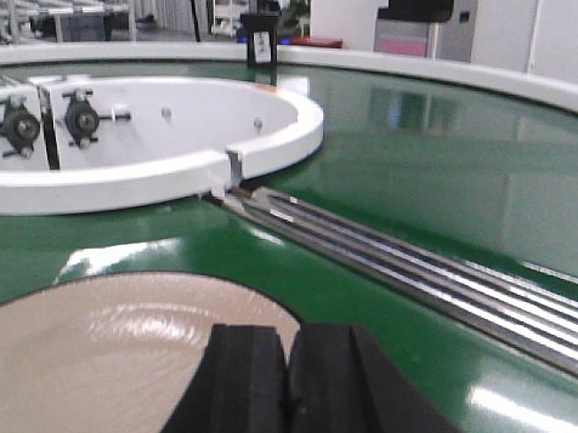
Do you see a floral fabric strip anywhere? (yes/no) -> No.
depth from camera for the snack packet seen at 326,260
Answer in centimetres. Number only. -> Snack packet not found.
Is the distance from the camera to the spot at pixel 253,178 greater than the distance to the steel roller strip seen at 442,289? (yes/no) -> Yes.
Depth check: which is nearer the camera, the spot at pixel 91,411 or the spot at pixel 35,114? -> spot at pixel 91,411
What's the depth of the spot at pixel 64,66 in this frame, in centimetres? Number only. -> 146.0
